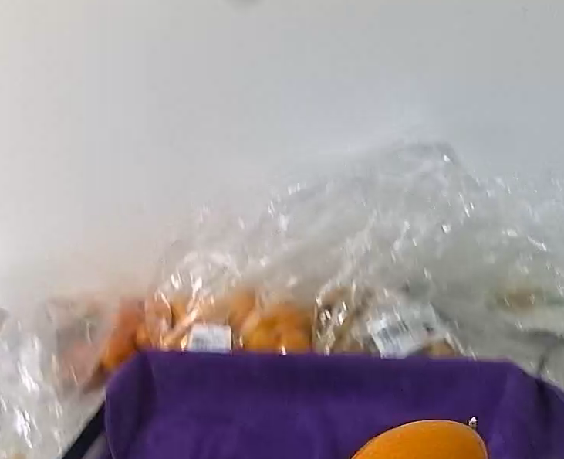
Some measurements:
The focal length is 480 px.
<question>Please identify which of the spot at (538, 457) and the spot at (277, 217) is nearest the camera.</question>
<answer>Going with the spot at (538, 457).</answer>
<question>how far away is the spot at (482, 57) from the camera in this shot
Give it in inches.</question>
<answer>Close to 14.6 inches.</answer>
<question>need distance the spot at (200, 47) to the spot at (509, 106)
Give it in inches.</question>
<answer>Roughly 11.4 inches in a straight line.</answer>
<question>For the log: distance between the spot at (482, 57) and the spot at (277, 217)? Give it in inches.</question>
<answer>Roughly 9.0 inches.</answer>
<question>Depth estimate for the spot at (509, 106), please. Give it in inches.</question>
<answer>I'd say 14.9 inches.</answer>
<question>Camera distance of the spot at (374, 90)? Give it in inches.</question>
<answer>Around 16.2 inches.</answer>
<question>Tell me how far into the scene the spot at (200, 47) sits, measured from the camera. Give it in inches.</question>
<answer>Close to 17.4 inches.</answer>
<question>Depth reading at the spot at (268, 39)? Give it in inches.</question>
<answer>Its depth is about 16.6 inches.</answer>
